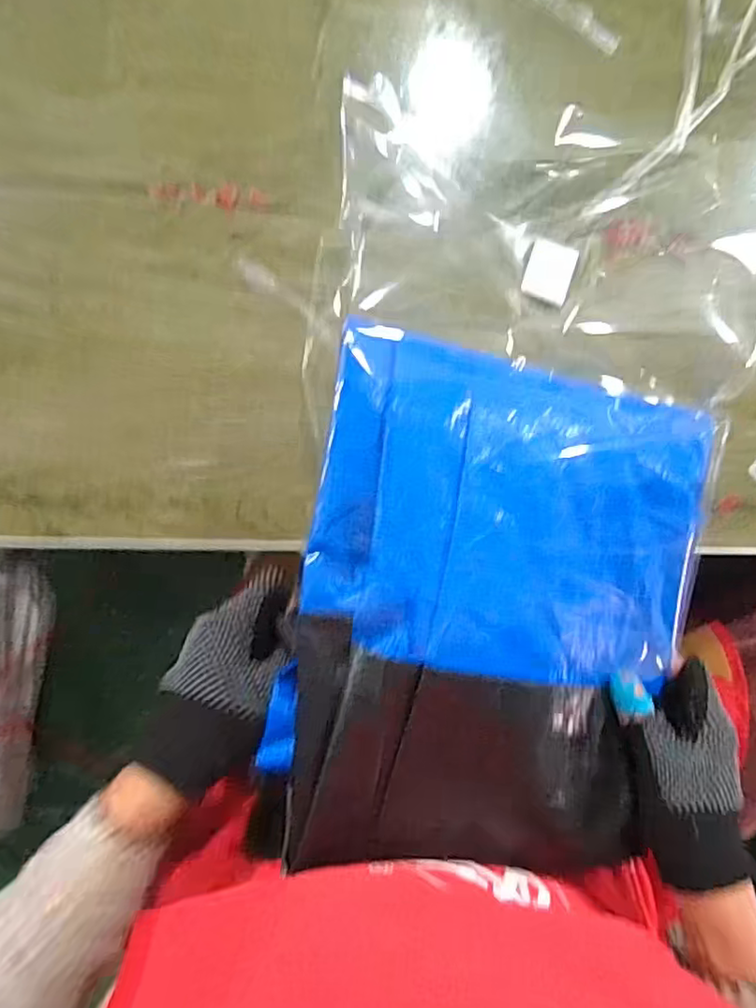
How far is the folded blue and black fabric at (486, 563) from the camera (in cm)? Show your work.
Edges: (405, 331), (294, 869)
True span ≈ 29.3 cm
Apparent span = √((405 - 294)² + (869 - 331)²) = 549 px
Focal length ≈ 610 px
Depth = focal length × true span / apparent span = 610 × 29.3 / 549 = 32.6 cm
